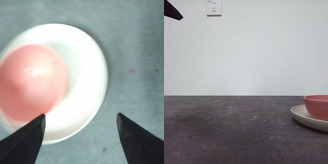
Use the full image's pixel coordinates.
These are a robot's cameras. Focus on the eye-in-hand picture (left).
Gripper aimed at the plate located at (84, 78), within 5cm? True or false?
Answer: True
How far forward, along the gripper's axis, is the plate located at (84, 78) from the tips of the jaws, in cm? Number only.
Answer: 14.8
